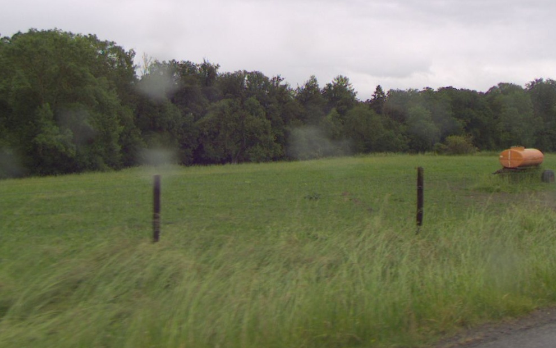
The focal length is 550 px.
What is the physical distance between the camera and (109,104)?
71.9 m

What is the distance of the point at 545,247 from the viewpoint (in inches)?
311

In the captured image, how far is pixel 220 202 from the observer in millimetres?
15034

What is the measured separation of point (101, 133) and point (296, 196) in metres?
60.9

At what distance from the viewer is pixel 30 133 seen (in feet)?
214

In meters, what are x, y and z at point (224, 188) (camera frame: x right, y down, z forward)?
(-1.88, 0.46, 19.08)

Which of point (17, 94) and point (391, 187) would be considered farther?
point (17, 94)

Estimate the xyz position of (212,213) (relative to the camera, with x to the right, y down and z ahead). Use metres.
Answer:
(-1.57, 0.88, 13.25)

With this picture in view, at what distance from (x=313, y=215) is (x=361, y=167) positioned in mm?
16310

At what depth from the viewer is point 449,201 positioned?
16054 mm

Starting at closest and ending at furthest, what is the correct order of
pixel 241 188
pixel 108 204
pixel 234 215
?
pixel 234 215 < pixel 108 204 < pixel 241 188

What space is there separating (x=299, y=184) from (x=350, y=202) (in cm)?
520

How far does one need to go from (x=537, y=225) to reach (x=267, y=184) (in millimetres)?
11882

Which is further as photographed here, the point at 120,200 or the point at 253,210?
the point at 120,200

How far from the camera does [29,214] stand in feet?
41.5

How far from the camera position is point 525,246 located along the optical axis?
7549 mm

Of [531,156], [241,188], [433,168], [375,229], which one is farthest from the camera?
[433,168]

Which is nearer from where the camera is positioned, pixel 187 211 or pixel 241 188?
pixel 187 211

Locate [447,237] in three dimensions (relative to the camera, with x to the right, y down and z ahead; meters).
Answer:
(2.25, 0.79, 7.75)

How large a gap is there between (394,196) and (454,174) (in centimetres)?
1098

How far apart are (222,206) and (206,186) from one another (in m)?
5.16

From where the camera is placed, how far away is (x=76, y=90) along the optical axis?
66730 millimetres

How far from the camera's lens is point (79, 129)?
71.8m
